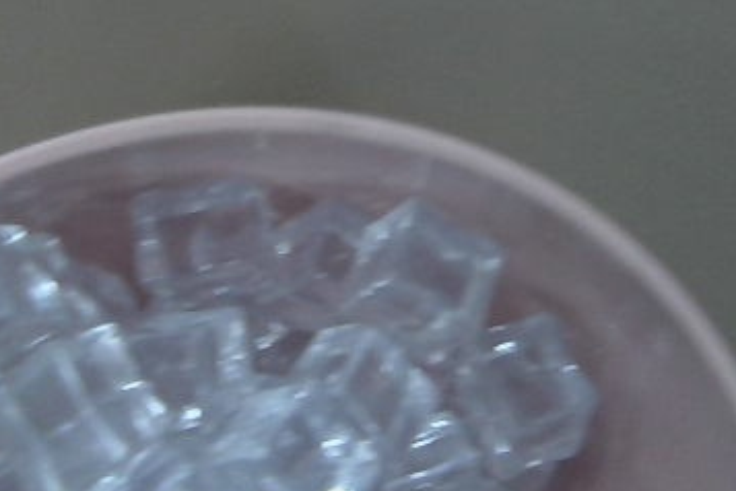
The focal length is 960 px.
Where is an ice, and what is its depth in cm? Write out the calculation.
Position in the image: (526, 401)
Opposite edges: (489, 330), (559, 458)
Apparent size = sqrt((559 - 489)^2 + (458 - 330)^2) = 146 px
Real size ≈ 3.0 cm
Distance from the camera = focal length * real size / apparent size = 960 * 3.0 / 146 = 19.7 cm
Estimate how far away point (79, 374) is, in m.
0.166
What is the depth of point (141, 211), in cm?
19.3
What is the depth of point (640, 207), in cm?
27.0
